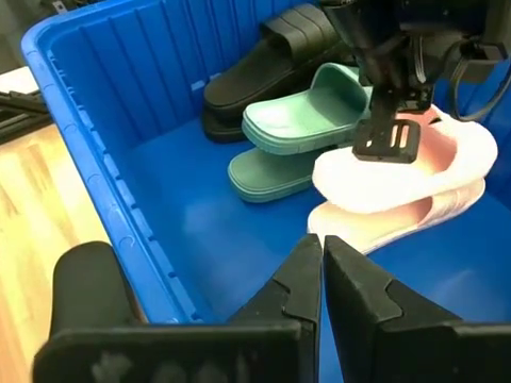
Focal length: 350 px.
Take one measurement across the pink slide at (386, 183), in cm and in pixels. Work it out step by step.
Real size ≈ 22.2 cm
Edge pixels: (309, 216), (493, 139)
Size in pixels = √((493 − 309)² + (216 − 139)²) = 199 px
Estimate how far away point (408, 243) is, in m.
0.440
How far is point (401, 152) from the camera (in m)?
0.289
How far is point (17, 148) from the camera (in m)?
0.539
